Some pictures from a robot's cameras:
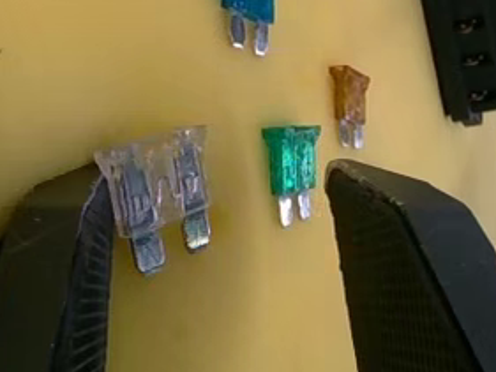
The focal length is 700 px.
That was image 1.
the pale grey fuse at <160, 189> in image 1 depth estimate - 0.099 meters
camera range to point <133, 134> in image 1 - 0.099 meters
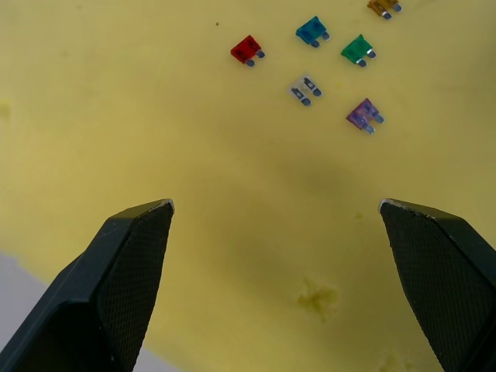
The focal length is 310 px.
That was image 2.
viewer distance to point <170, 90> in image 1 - 0.108 meters
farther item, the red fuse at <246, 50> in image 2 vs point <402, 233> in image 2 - The red fuse at <246, 50> in image 2
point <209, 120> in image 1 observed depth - 0.117 meters
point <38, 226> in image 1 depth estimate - 0.072 meters
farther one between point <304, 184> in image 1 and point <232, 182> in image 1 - Point <304, 184> in image 1
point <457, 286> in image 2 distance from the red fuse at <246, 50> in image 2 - 0.190 meters
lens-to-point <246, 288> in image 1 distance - 0.121 meters
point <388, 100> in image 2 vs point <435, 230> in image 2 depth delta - 0.122 meters
